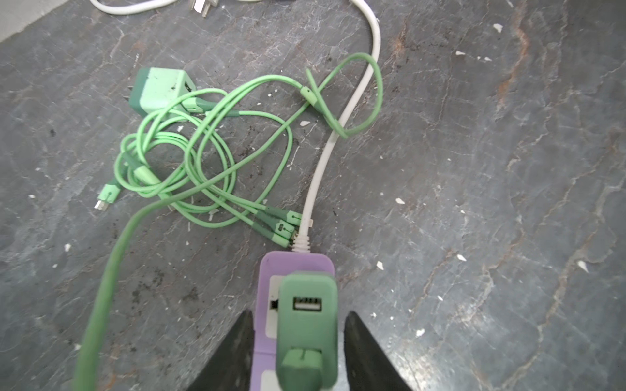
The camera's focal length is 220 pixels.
Q1. Checking: how far is the point at x=58, y=172 from my camera right now (mm)?
A1. 216 mm.

Q2. dist the point at x=262, y=64 to the point at x=95, y=261 (mm)?
A2. 230 mm.

Q3. Which is the closer of the two, the point at x=404, y=333 or the point at x=537, y=97?
A3. The point at x=404, y=333.

Q4. Depth of the point at x=457, y=349 from the viewer (mm)?
A4. 148 mm.

Q5. Who's closer to the camera, the point at x=410, y=228 or the point at x=262, y=64?
A5. The point at x=410, y=228.

Q6. the depth at the point at x=95, y=261 (mm)?
A6. 188 mm.

